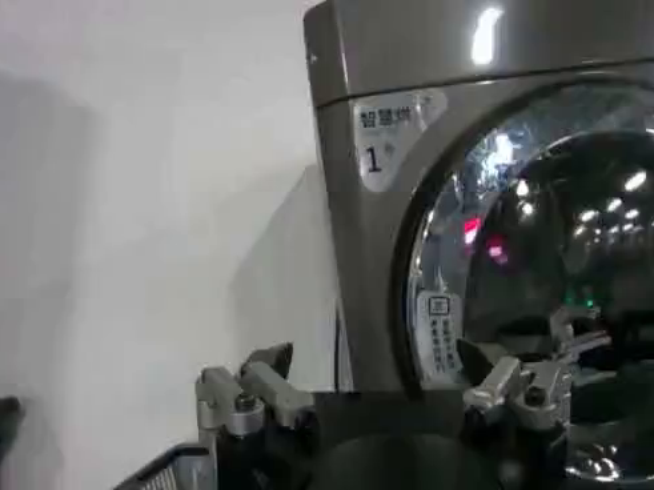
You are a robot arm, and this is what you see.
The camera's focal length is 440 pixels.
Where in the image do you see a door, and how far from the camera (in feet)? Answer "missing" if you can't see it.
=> x=597, y=239, 1.9 feet
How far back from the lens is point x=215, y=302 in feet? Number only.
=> 4.4
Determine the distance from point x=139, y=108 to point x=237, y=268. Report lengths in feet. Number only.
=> 1.9
